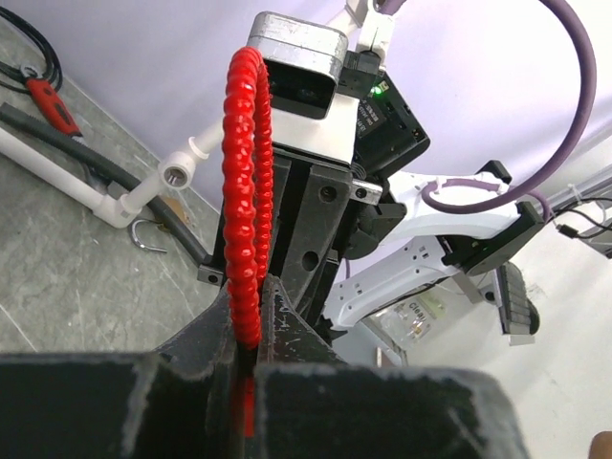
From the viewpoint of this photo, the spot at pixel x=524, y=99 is 76.2 cm away.
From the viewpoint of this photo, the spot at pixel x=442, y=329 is 134.8 cm away.
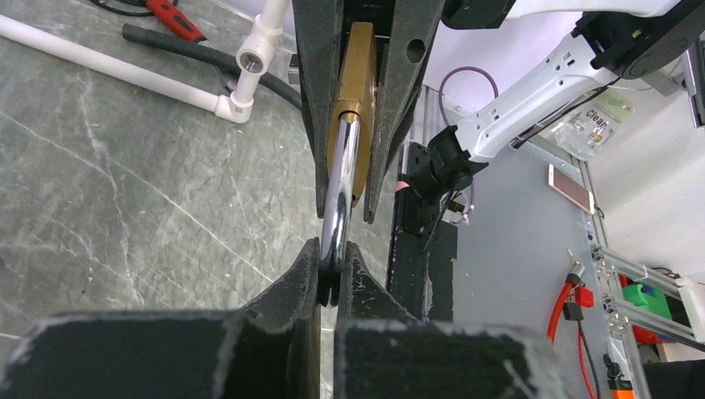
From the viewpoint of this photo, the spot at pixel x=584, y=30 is 40.9 cm away.
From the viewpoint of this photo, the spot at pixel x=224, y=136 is 54.4 cm away.
